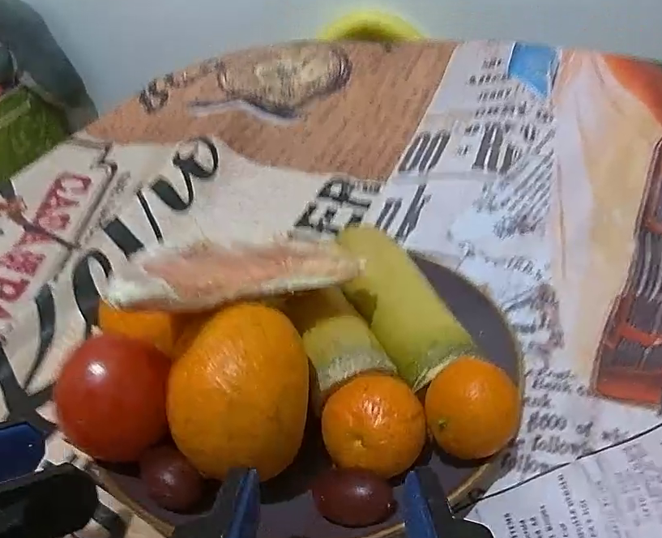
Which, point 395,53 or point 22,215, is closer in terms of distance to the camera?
point 22,215

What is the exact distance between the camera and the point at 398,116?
1.359ft

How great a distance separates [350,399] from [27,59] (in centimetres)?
154.5

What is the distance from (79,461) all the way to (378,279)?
6.29 inches

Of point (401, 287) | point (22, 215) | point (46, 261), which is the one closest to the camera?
point (401, 287)

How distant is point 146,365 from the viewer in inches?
6.46

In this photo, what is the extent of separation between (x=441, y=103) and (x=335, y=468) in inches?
13.64

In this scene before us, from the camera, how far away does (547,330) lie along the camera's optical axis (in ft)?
0.729

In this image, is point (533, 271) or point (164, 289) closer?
point (164, 289)

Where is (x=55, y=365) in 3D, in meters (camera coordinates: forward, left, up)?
(0.251, 0.157, -0.049)

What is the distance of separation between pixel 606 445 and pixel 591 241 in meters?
0.133

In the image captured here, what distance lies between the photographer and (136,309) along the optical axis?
0.140 m

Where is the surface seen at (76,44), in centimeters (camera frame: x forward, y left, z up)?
(129.1, 75.8, 72.1)

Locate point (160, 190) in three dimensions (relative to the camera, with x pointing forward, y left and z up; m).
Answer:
(0.350, 0.123, 0.061)

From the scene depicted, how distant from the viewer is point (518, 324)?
22.9cm

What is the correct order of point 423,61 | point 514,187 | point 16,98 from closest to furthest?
point 514,187, point 423,61, point 16,98

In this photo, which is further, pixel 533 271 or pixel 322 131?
pixel 322 131

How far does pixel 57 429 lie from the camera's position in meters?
0.216

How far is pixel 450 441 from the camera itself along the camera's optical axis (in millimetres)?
155

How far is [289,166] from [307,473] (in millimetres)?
260

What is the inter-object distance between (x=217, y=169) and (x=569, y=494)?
0.323m

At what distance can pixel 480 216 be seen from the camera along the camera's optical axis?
0.978 ft

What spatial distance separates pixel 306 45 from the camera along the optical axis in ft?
1.724
